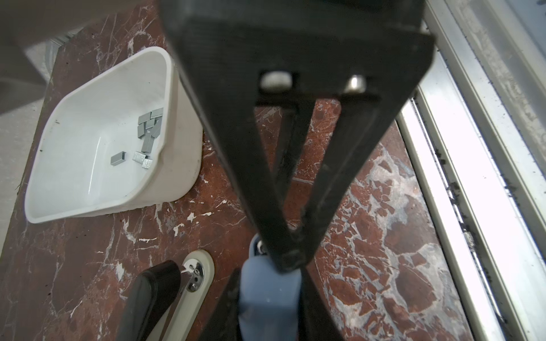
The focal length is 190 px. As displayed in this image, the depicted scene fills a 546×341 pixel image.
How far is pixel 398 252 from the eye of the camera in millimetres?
138

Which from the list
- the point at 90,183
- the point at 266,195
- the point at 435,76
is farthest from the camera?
the point at 90,183

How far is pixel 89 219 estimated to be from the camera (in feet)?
0.962

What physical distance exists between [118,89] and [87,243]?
214mm

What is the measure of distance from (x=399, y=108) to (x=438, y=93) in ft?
0.463

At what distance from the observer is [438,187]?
5.48 inches

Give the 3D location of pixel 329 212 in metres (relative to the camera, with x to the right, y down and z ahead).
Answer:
(0.021, 0.015, 0.070)

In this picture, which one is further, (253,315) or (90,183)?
(90,183)

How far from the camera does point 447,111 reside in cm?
14.8

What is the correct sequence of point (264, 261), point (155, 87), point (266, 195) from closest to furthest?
point (266, 195)
point (264, 261)
point (155, 87)

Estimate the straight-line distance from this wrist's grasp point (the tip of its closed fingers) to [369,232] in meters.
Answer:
0.093

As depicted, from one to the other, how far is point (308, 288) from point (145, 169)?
0.269 metres

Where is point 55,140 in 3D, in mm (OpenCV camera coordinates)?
(-313, -39, 277)

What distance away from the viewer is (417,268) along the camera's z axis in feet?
0.434

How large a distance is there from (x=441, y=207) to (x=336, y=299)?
3.87 inches

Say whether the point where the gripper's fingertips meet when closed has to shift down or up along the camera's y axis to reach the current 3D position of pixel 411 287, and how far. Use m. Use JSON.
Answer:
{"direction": "down", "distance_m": 0.025}

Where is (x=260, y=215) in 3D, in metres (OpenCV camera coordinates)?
(-0.004, 0.014, 0.060)

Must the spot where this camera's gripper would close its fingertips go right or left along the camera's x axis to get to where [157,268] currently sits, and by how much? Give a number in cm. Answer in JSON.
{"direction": "left", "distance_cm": 9.2}

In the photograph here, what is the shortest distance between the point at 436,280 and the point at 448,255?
1.8 cm

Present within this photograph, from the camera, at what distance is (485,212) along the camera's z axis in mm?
126

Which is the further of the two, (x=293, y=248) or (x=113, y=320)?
(x=113, y=320)

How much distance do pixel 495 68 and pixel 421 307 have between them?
0.550 feet

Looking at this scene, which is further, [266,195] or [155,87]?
[155,87]

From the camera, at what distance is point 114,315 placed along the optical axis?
0.229m

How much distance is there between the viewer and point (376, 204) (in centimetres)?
15.1

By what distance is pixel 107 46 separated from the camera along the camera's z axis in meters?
0.418

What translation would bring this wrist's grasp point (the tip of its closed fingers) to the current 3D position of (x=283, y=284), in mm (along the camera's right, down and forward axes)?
(5, -10, -21)
